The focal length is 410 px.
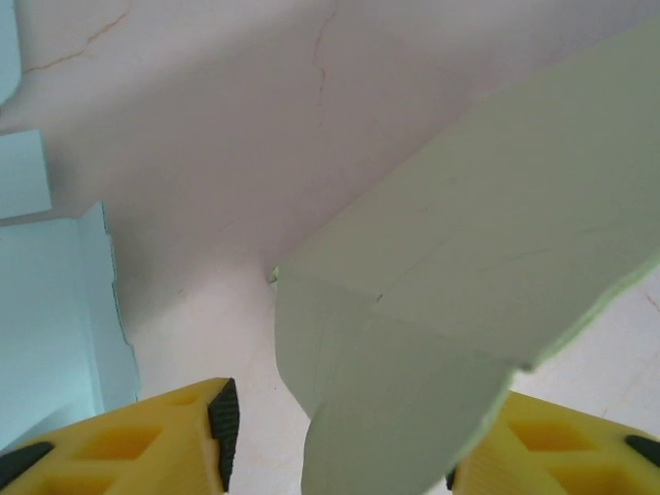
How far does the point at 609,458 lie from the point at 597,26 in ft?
1.077

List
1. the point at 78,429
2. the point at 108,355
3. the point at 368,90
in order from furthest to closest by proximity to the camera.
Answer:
the point at 368,90 > the point at 108,355 > the point at 78,429

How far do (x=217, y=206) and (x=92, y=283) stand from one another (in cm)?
6.8

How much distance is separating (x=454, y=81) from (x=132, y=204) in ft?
0.657

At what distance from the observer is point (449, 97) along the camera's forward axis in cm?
24.9

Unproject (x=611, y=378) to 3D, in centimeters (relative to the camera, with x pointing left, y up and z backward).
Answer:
(-17.5, -8.3, -25.1)

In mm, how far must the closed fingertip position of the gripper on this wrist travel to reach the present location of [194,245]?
136

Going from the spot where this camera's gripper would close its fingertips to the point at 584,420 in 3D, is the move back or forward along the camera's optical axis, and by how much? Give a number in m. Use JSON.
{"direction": "back", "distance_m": 0.025}

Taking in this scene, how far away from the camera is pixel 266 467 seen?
199mm

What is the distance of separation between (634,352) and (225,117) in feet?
0.949

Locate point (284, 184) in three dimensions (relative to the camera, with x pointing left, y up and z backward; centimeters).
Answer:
(2.5, 3.4, -21.9)

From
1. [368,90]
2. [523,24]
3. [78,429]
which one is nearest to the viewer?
[78,429]

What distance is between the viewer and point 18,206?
0.178 meters

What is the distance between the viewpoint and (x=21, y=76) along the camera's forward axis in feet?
0.635

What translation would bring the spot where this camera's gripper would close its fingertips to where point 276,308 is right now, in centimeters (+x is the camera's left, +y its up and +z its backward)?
(2.9, 0.3, -11.4)

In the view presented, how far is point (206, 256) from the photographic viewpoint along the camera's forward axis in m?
0.205

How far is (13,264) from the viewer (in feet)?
0.607

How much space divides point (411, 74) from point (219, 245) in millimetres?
154

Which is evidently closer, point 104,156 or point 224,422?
point 224,422

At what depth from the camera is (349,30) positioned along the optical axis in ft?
0.785

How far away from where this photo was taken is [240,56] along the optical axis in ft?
0.729

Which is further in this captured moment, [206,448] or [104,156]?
[104,156]

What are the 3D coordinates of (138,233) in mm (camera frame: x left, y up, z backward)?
(95, 7, -199)

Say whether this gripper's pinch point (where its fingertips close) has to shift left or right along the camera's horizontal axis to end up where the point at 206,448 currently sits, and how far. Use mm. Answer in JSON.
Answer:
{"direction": "left", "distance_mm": 24}

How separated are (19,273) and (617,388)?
33.8 cm

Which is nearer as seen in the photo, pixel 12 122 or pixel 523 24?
pixel 12 122

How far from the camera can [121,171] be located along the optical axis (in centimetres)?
20.1
